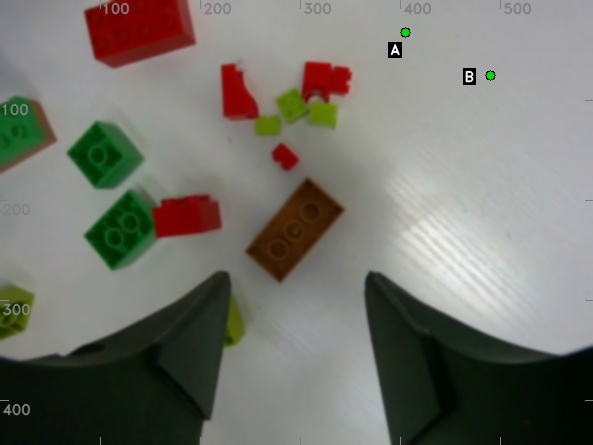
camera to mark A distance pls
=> Approximately 8.7 in
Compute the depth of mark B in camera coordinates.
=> Approximately 8.5 in
